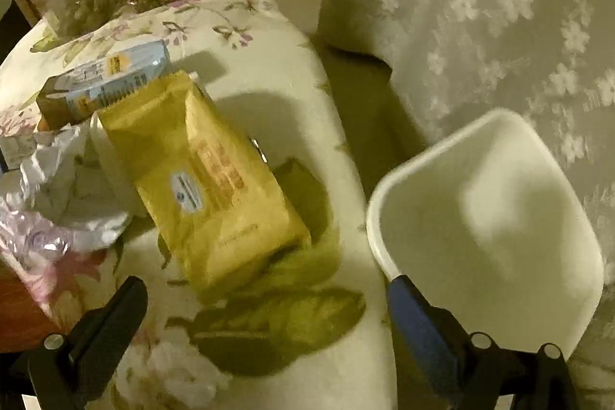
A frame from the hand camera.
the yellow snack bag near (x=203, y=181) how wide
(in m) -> 0.074 m
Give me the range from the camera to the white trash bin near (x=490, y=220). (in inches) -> 11.1 in
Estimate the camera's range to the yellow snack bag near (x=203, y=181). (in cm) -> 16.8 cm
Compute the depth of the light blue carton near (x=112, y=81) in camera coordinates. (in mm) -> 198 mm
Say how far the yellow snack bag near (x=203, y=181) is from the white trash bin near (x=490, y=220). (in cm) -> 32.4 cm
